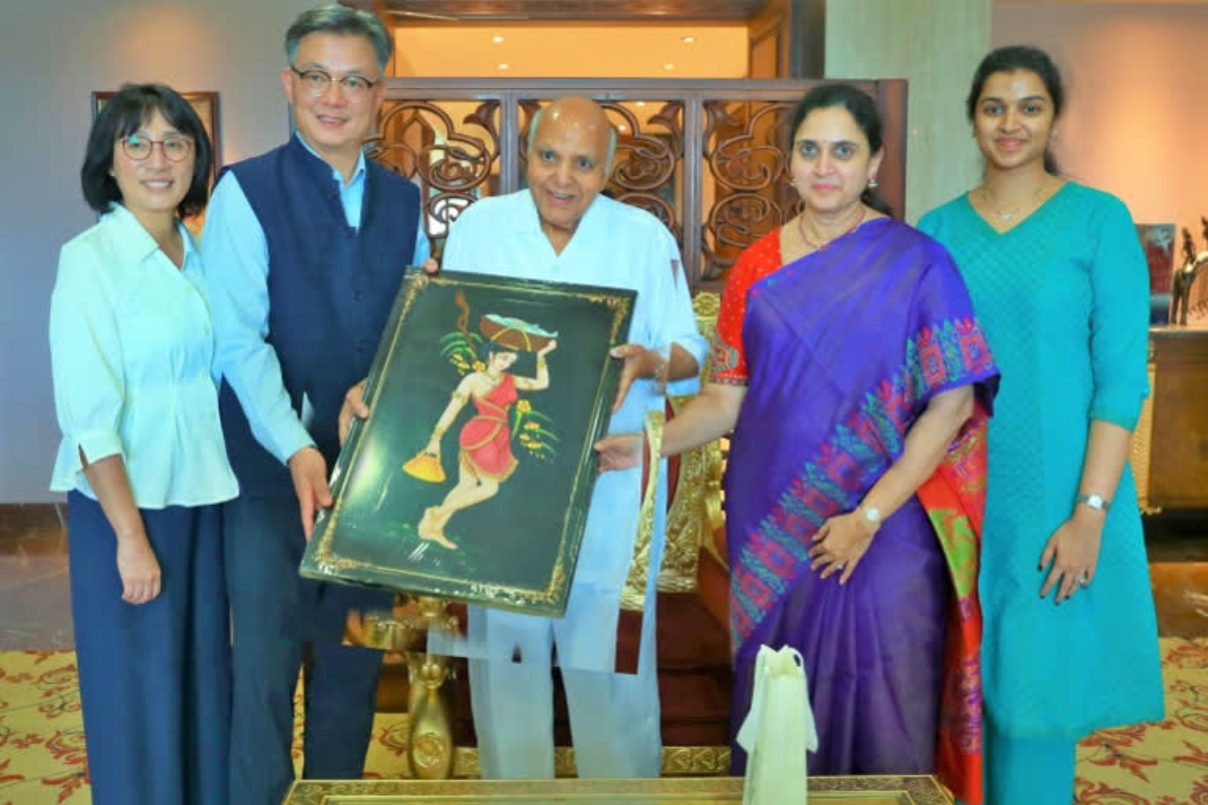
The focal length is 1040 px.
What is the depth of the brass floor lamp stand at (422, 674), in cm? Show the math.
Endpoints: (414, 596), (414, 778)
Actual size ~ 38.9 cm
Size in the image = 778 - 596 = 182 px
Depth = focal length * actual size / size in the image = 1040 * 38.9 / 182 = 222.3 cm
